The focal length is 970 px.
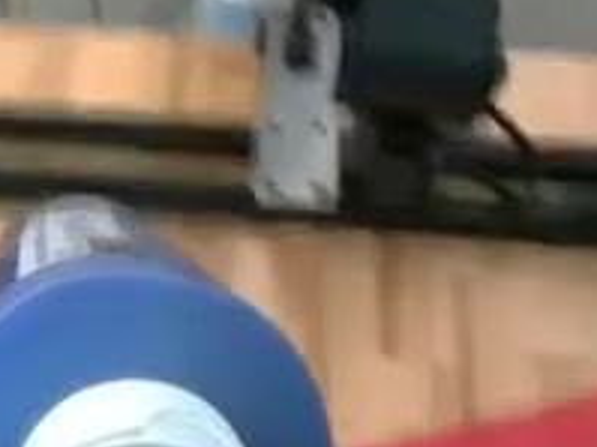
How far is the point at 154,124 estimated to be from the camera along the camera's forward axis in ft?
2.23

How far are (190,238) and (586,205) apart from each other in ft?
0.79

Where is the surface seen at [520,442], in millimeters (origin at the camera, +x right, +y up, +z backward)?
(110, -114, -534)

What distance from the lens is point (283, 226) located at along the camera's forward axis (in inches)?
25.79

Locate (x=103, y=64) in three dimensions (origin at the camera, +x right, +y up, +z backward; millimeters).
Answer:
(-147, 120, -735)

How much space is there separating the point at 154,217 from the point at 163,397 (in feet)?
1.82

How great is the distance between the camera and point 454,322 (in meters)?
0.62

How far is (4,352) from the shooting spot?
0.10 m

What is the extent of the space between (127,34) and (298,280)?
0.850 feet

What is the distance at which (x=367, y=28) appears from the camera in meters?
0.55

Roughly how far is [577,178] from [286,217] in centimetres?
18.7

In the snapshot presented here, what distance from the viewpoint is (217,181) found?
0.66 m

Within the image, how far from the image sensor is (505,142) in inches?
27.84

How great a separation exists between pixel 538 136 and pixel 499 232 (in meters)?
0.10

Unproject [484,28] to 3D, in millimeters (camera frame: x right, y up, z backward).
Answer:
(89, 98, -547)

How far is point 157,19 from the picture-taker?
219.2cm

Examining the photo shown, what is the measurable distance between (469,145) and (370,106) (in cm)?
14.0

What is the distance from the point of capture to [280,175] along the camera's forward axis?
65.4 cm
